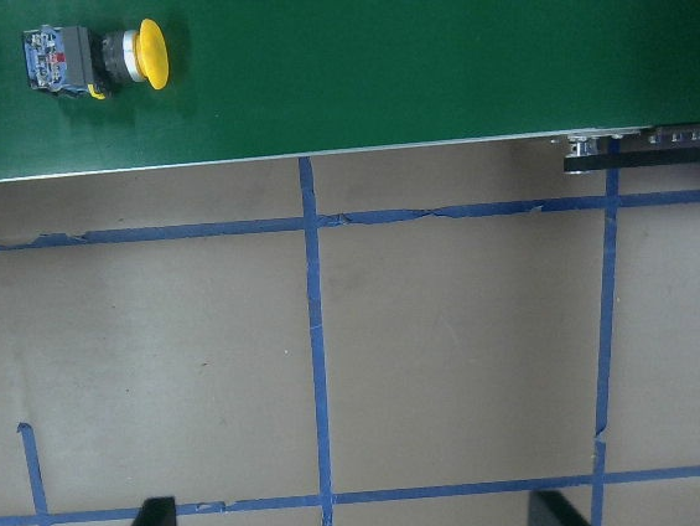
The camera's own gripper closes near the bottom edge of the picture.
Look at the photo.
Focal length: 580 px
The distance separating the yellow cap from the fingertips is 29.5 cm.
